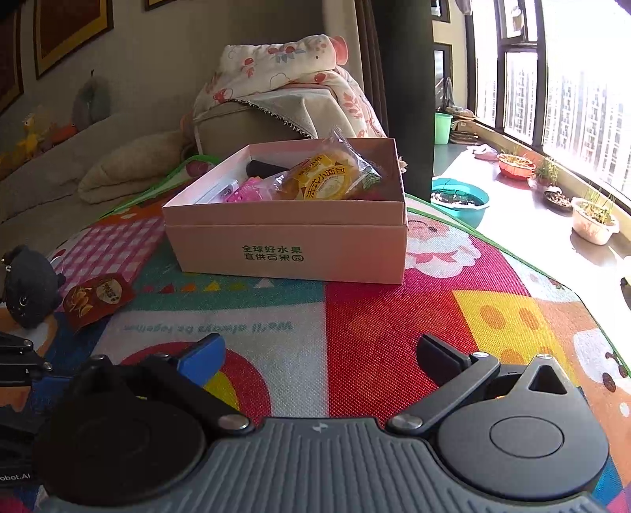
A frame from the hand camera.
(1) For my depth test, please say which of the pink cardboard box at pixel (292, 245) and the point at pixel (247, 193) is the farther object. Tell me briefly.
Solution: the point at pixel (247, 193)
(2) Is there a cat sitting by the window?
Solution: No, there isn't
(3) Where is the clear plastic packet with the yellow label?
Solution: In the pink box
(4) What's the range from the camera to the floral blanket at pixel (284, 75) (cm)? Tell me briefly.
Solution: Around 45.6 centimetres.
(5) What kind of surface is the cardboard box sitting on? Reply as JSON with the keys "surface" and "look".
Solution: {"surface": "mat", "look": "colourful patchwork with cartoon pictures"}
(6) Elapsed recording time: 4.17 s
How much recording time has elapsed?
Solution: 4.17 s
